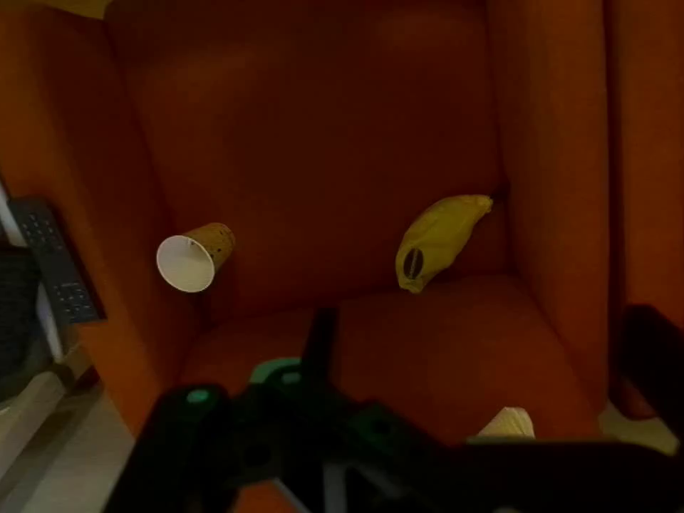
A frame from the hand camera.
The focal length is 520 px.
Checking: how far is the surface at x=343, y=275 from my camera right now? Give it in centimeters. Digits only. 89.8
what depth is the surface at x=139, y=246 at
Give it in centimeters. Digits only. 77.5
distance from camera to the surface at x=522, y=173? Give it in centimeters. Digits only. 72.5
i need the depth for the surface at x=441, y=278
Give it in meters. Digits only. 0.887
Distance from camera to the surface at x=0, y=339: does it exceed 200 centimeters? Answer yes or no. No.
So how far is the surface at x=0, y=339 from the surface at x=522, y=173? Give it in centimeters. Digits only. 85.4
